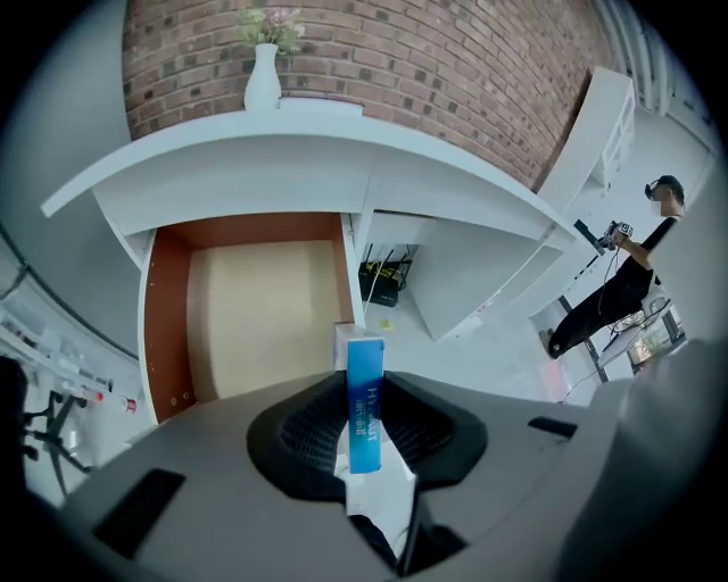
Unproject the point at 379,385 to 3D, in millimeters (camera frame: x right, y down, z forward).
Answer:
(9, 56, 94)

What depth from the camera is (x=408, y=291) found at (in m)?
0.98

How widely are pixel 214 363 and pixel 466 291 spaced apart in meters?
0.74

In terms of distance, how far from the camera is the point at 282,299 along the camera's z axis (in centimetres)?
25.0

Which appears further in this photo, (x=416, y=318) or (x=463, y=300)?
(x=416, y=318)

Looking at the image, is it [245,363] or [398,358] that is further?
[398,358]

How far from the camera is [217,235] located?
216 millimetres

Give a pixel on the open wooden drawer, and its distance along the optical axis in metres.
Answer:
(257, 306), 0.237 metres

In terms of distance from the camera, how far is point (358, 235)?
0.20 meters

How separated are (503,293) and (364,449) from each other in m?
0.89

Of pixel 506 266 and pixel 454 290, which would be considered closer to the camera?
pixel 506 266

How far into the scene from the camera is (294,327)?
0.806ft

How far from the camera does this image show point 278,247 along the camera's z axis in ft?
0.86

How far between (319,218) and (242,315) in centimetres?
18.7

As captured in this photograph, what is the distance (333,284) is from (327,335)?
0.08 m

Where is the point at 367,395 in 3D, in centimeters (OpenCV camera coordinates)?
(0.3, 6.2, 9.2)

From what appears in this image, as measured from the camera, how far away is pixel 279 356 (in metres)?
0.23

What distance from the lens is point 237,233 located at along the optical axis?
22.6cm
